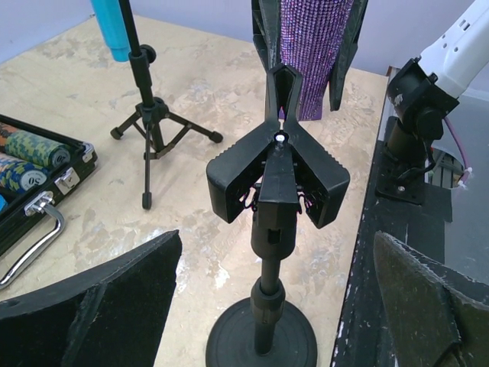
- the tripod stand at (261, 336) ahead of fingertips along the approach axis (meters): 0.009
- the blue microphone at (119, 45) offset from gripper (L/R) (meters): left: 0.215
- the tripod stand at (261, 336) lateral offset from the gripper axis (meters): left: 0.020
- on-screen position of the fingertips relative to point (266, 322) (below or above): above
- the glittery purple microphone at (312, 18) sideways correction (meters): right: 0.019
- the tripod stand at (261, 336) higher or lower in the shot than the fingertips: lower
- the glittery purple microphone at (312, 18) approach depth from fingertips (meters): 0.116
